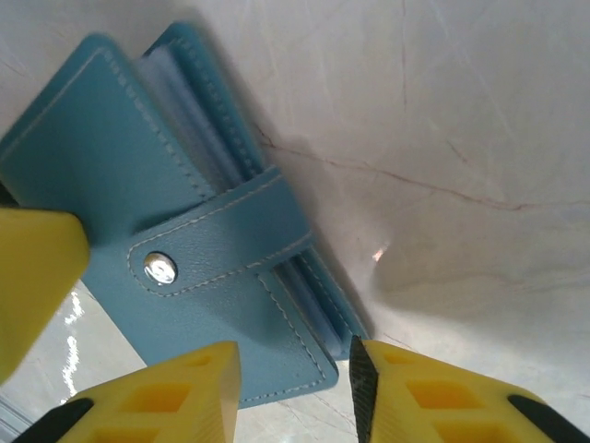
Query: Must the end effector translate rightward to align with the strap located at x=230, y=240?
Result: No.
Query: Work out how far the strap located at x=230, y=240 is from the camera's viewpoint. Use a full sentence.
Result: From the viewpoint of this photo, the strap located at x=230, y=240 is 0.087 meters away.
